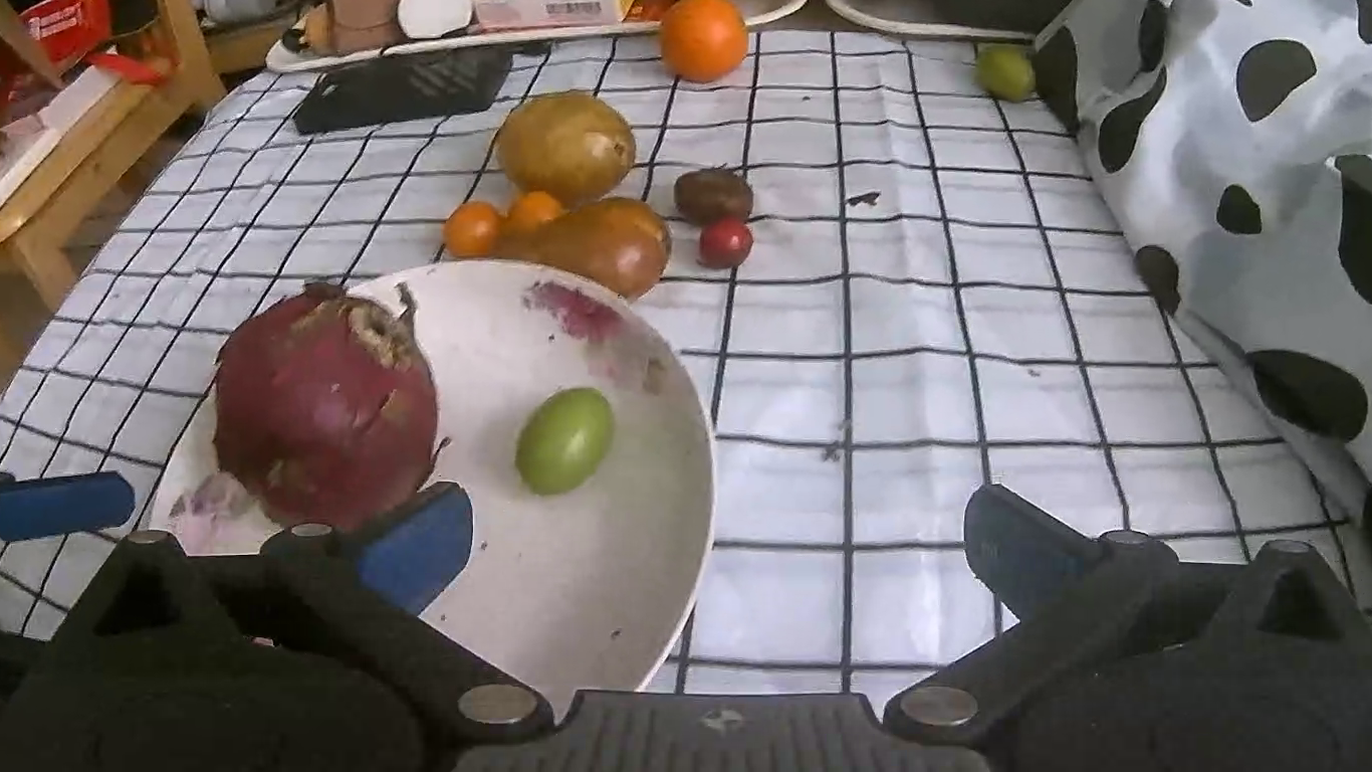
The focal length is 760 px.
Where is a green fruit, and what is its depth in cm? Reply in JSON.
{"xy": [565, 440], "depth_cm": 22.8}
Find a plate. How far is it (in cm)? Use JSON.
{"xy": [577, 590], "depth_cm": 21.2}
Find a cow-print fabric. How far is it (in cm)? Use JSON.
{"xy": [1296, 86], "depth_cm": 27.2}
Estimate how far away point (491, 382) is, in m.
0.270
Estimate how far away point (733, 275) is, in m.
0.312
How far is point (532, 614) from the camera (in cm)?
20.7
